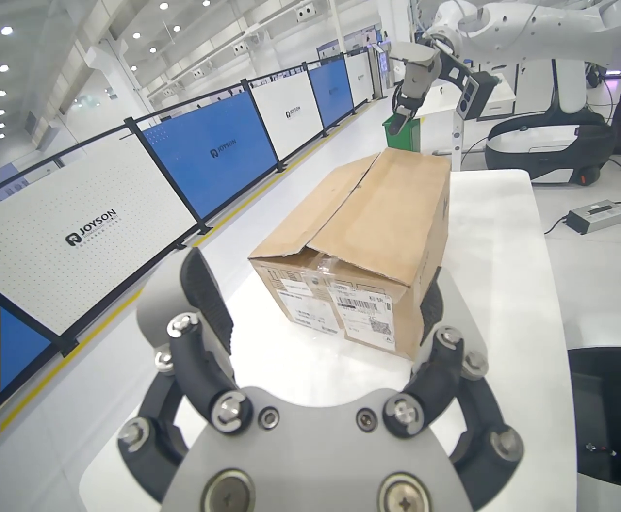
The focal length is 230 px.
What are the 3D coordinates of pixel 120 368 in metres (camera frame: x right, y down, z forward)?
(-1.204, 0.687, 1.349)

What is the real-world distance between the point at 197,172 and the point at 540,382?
9.226 ft

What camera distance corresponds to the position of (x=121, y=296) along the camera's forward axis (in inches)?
77.86

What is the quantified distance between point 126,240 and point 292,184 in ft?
5.779

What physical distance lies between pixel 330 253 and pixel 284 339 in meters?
0.228

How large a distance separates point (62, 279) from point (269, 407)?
247.9 centimetres

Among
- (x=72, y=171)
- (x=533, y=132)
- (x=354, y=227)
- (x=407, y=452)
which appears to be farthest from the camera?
(x=72, y=171)

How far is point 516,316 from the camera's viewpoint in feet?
1.062

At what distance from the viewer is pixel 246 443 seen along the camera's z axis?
0.182ft

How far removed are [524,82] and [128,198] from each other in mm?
4336

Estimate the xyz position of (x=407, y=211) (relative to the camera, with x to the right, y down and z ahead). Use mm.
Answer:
(121, -60, 307)

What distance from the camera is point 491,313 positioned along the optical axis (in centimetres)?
33.9

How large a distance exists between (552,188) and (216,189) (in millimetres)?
2899

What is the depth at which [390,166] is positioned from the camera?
1.290 ft

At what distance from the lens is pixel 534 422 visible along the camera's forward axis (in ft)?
0.755

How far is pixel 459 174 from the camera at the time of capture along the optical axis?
64.3cm

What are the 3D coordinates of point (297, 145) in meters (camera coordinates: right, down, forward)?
(-0.282, -1.682, 3.482)

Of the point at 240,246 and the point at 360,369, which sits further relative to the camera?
the point at 240,246

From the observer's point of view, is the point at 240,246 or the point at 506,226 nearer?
the point at 506,226

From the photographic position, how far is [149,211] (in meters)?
2.076

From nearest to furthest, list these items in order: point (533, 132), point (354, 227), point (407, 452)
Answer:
point (407, 452) < point (354, 227) < point (533, 132)

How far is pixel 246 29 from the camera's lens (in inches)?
213.41

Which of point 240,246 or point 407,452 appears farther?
point 240,246
